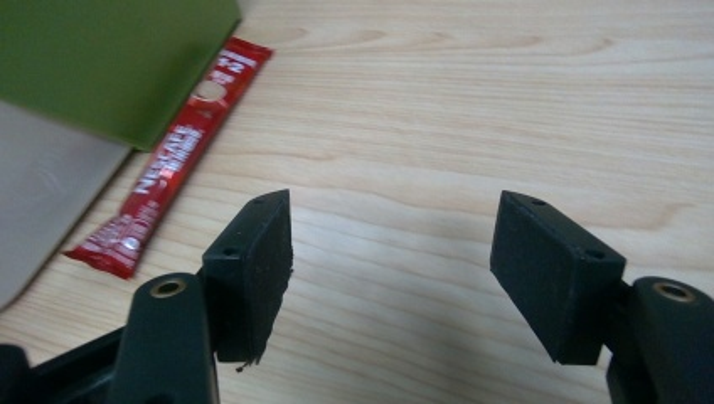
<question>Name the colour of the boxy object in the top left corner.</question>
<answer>The boxy object in the top left corner is green.</answer>
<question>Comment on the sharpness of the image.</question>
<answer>The image is somewhat soft, with the small print on the packet blurry.</answer>
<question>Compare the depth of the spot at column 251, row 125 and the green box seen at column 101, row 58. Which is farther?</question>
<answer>The spot at column 251, row 125 is more distant.</answer>
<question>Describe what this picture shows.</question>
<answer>Two black gripper fingers are open over a light wood-grain surface, with a red Nescafé stick packet lying beside a green object and a greyish flat object on the left.</answer>
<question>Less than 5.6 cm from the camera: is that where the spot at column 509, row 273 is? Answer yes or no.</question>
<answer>No.</answer>
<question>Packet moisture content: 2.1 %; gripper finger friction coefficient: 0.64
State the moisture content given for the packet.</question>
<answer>2.1 %</answer>
